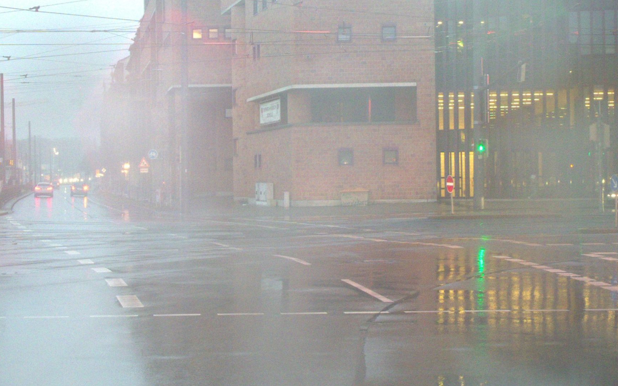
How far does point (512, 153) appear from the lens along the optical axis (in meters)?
64.6

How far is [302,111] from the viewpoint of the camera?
67.8 metres

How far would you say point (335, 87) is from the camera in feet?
217

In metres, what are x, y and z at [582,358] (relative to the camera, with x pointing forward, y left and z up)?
(41.88, -9.28, -5.59)

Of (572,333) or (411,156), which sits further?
(411,156)

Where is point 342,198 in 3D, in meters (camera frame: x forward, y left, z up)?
(66.31, -1.82, -0.29)

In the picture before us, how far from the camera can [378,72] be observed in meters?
66.1

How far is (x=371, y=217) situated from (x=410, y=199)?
7.49 feet

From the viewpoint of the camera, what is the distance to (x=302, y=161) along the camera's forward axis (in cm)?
6681

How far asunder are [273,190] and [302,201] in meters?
5.52

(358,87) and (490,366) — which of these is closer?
(490,366)

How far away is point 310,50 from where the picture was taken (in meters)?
66.2

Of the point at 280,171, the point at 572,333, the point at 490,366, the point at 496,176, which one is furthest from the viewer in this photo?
the point at 280,171

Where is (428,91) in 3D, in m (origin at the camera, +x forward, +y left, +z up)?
(65.98, -6.39, 5.41)

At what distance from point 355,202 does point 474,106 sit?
818 cm

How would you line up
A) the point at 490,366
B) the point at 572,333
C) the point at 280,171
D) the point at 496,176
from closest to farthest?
the point at 490,366 < the point at 572,333 < the point at 496,176 < the point at 280,171

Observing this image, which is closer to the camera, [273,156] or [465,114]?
[465,114]

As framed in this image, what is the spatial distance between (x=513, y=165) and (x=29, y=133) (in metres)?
25.1

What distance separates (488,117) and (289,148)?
1515cm

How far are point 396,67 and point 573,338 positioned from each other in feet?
89.0

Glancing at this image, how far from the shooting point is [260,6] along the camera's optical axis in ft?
252

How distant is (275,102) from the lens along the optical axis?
7633 centimetres

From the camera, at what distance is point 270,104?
7638 centimetres
